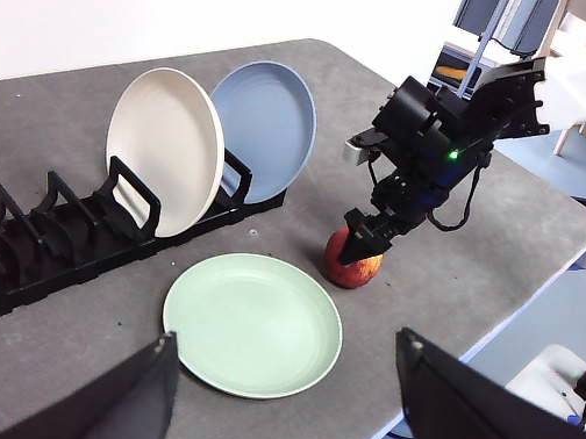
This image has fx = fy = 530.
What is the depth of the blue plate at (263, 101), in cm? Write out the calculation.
Physical span ≈ 18.4 cm
Opposite edges: (249, 64), (289, 185)
Span in pixels = √((289 - 249)² + (185 - 64)²) = 127 px
Distance = focal length · physical span / span in pixels = 530 · 18.4 / 127 = 76.8 cm
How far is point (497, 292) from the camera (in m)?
0.752
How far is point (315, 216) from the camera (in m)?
0.783
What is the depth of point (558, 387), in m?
0.648
